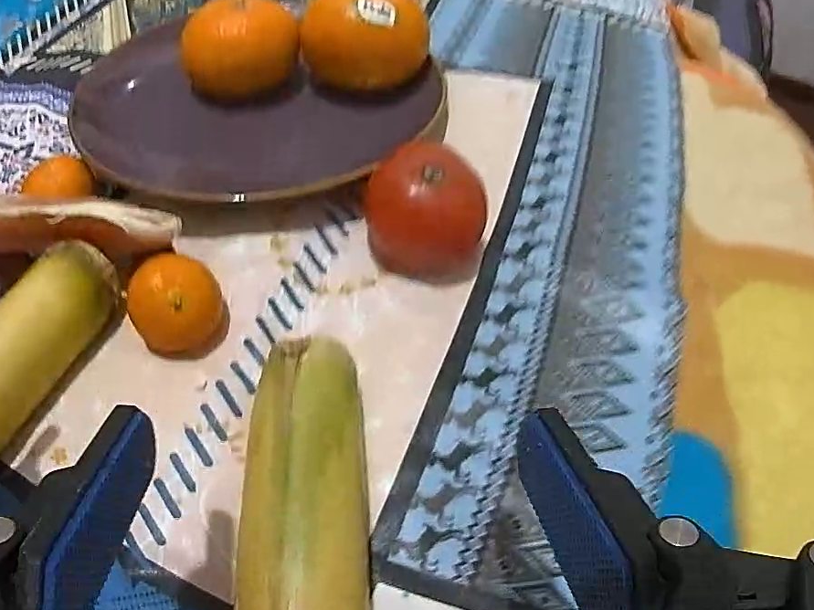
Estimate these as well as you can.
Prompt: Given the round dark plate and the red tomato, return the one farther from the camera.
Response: the round dark plate

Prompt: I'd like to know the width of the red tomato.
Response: 4.6 centimetres

